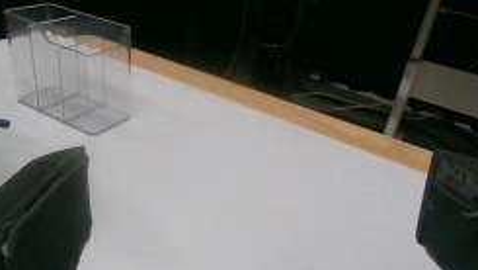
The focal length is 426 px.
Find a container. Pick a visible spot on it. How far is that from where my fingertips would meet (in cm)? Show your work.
Where the fingertips would meet: at (246, 176), depth ≈ 11.2 cm
Container: at (67, 65), depth ≈ 40.3 cm
Forward = object depth - fingertip depth = 40.3 - 11.2 = 29.1 cm
Right of the fingertips ≈ -14.7 cm
Down from the fingertips ≈ -8.9 cm
Straight-line distance = √(forward² + right² + down²) = √(29.1² + (-14.7)² + (-8.9)²) = 33.8 cm
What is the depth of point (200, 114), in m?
0.50
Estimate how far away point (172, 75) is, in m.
0.65
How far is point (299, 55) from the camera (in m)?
1.75
